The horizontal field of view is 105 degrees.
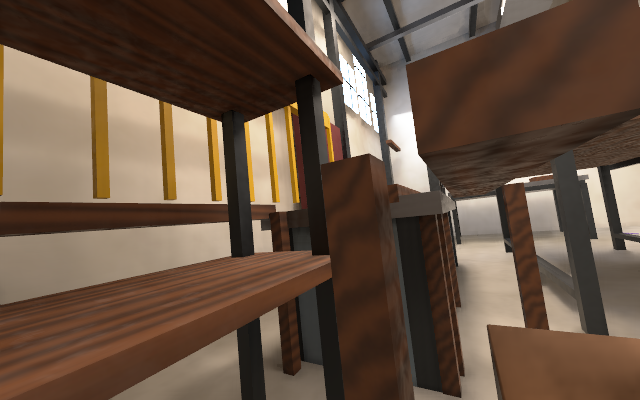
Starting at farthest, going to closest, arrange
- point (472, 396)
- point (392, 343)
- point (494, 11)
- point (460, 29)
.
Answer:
point (460, 29), point (494, 11), point (472, 396), point (392, 343)

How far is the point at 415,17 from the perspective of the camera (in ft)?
14.473

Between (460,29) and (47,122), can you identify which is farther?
(460,29)

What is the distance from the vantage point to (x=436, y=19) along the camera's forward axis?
4115 millimetres

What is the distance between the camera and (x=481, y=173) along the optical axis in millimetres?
283

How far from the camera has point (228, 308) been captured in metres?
0.282

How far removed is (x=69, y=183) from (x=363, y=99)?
4.358 meters

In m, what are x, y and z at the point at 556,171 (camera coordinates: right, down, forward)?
(1.009, -0.122, 1.053)

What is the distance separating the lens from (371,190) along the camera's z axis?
21.7 cm

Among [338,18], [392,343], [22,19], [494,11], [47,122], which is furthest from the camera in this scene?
[494,11]

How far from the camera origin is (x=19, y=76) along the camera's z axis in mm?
930

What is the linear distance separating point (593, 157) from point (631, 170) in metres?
3.454

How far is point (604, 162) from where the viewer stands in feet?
7.116

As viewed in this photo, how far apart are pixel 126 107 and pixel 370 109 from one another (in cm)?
467.0

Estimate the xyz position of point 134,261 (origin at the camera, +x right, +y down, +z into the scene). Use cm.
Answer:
(-87.9, 29.2, 117.0)

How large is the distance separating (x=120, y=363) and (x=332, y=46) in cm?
368.5

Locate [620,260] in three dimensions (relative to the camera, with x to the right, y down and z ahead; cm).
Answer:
(243.4, 49.0, 200.0)

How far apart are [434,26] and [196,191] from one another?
212.35 inches

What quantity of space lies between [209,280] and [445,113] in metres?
0.447

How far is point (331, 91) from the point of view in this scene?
125.42 inches

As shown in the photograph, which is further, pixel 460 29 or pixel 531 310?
pixel 460 29

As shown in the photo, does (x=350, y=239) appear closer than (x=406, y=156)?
Yes

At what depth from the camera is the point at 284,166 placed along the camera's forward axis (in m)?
2.301
